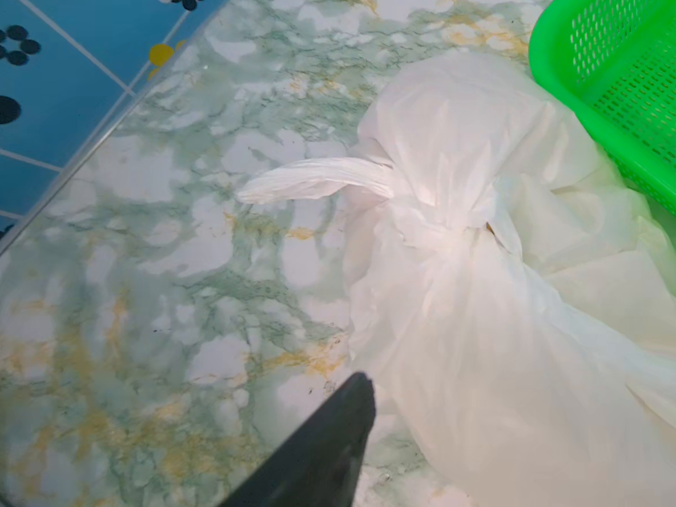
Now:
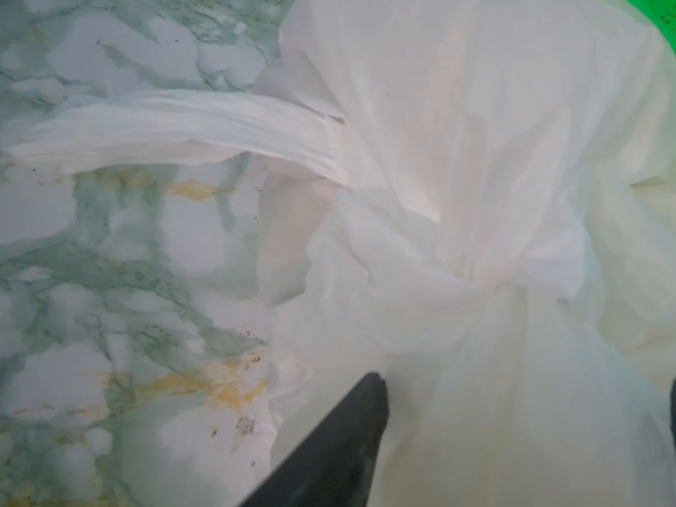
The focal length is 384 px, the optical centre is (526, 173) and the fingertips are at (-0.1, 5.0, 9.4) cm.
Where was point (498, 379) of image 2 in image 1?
[461, 272]
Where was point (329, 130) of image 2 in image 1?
[384, 171]
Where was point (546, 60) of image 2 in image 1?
[482, 124]
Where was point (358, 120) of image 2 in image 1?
[398, 163]
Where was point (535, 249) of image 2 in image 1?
[475, 207]
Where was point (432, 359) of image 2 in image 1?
[430, 271]
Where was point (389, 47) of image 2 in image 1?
[411, 126]
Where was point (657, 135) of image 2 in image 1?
[563, 159]
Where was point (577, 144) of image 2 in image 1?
[497, 157]
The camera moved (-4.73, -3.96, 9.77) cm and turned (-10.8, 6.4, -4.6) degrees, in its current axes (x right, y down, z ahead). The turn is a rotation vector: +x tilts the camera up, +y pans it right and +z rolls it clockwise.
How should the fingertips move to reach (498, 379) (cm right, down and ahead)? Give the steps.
In image 1: (461, 272)
Lens distortion: small
Corrected for the turn = (461, 272) rotated by (10.8, -6.4, 4.6) degrees = (413, 192)
Shift in y = 192 - 379 = -187 px
Pixels from centre = 192 - 173 = 19 px
Depth = (focal length * move down - pixels from centre * move ahead) / shift = (384 * (-3.96) - 19 * 9.77) / (-187) = (-1520.64 - 185.63) / (-187) = -1706.27 / (-187) = 9.1 cm
Right of the camera ~ -0.7 cm
Down from the camera ~ 4.6 cm
From the fingertips = (right, down, depth) - fingertips = (-0.7, 4.6, 9.1) - (-0.1, 5.0, 9.4) = (-0.6, -0.4, -0.3) cm
Between the fingers? yes
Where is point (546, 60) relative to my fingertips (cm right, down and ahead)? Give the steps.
In image 1: (482, 124)
Lens distortion: small
Corrected for the turn = (482, 124) rotated by (10.8, -6.4, 4.6) degrees = (442, 40)
Shift in x = 442 - 546 = -104 px
Pixels from centre = 442 - 526 = -84 px
Depth = (focal length * move right - pixels from centre * move ahead) / shift = (384 * (-4.73) - (-84) * 9.77) / (-104) = (-1816.32 - (-820.68)) / (-104) = -995.64 / (-104) = 9.6 cm
Right of the camera = (x - centre x) * depth / focal length = (546 - 526) * 9.6 / 384 = 0.5 cm
Down from the camera = (y - centre y) * depth / focal length = (60 - 173) * 9.6 / 384 = -2.8 cm
From the fingertips = (right, down, depth) - fingertips = (0.5, -2.8, 9.6) - (-0.1, 5.0, 9.4) = (0.6, -7.8, 0.2) cm
Between the fingers? no
